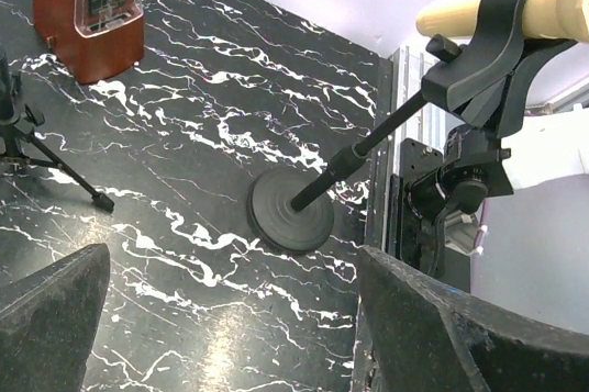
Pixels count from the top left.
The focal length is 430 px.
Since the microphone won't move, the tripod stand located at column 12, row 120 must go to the right in the image to meet it.
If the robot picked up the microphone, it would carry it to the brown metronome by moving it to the left in the frame.
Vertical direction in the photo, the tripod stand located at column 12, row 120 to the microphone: up.
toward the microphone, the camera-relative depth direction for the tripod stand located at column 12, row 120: closer
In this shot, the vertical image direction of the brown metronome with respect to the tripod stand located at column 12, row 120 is up.
